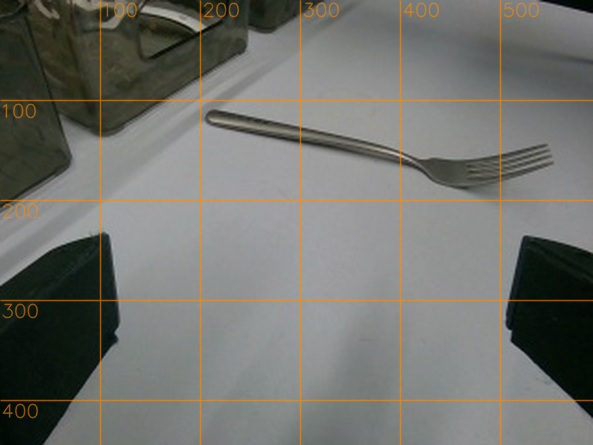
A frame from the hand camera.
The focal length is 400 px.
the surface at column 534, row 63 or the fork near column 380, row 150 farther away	The surface at column 534, row 63
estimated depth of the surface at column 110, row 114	216 millimetres
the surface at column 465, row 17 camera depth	424 millimetres
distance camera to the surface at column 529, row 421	147 millimetres
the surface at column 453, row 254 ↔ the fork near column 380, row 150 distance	76 millimetres
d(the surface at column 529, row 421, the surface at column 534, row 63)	328 millimetres
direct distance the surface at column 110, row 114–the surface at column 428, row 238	182 millimetres
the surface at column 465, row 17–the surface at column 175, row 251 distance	406 millimetres
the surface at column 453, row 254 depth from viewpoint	197 millimetres
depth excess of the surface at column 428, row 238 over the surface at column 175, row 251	27 millimetres
